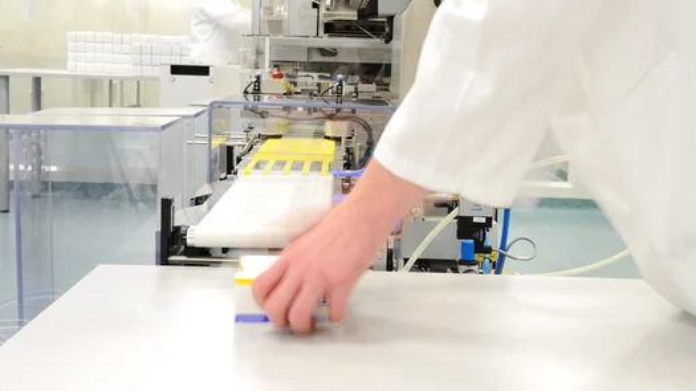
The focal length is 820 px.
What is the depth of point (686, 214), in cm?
164.5
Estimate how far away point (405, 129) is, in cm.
163.1
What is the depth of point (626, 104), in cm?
166.9
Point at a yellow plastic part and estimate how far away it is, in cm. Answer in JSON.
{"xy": [293, 154], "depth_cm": 250.6}
